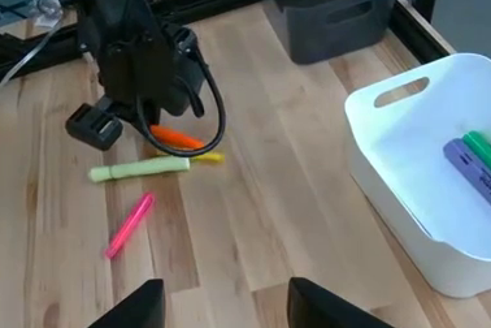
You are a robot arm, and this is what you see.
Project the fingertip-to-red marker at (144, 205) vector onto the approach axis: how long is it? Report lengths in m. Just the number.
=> 0.347
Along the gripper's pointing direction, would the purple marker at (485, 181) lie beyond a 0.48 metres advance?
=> No
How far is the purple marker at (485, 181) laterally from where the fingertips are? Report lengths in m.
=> 0.256 right
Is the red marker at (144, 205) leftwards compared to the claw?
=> Yes
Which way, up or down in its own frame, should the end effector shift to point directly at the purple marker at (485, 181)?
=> down
